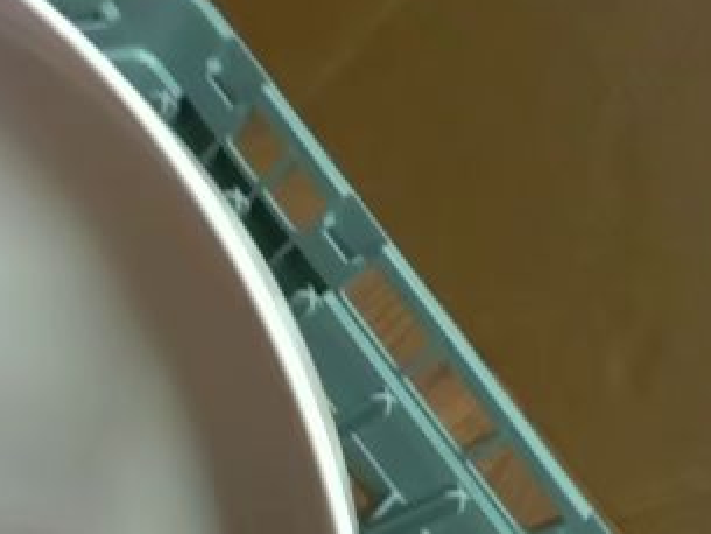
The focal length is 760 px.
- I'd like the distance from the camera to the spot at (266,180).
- 38.2 cm
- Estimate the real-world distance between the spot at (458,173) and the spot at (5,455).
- 41.6 cm
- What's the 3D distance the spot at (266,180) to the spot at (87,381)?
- 28.1 cm
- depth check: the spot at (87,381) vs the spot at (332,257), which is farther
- The spot at (332,257)
